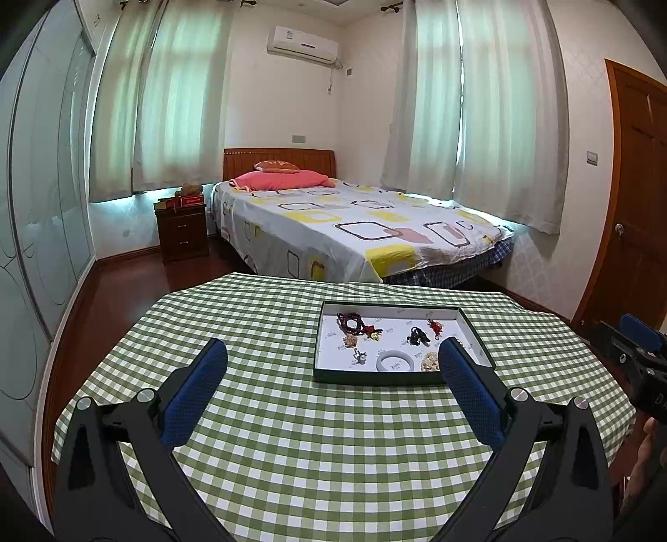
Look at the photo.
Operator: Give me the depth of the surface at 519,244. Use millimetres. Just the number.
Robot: 1525
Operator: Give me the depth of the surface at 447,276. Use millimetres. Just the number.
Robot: 1098
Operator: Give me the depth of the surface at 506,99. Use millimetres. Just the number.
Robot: 1208
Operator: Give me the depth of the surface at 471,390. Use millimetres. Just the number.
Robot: 78
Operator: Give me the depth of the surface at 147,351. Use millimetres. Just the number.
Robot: 398
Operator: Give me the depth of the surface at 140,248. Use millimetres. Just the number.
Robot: 1996
